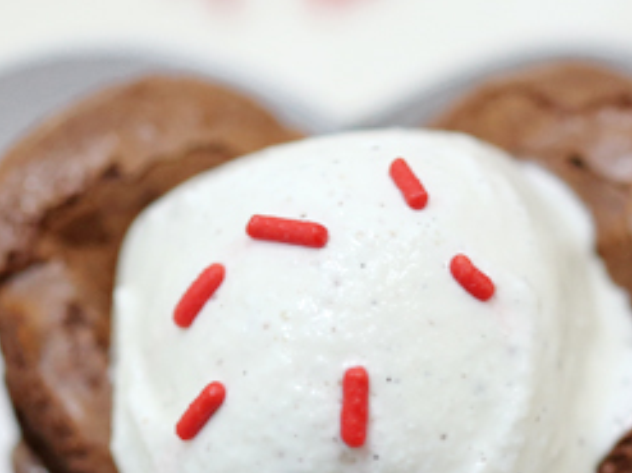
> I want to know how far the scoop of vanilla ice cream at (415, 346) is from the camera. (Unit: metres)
0.204
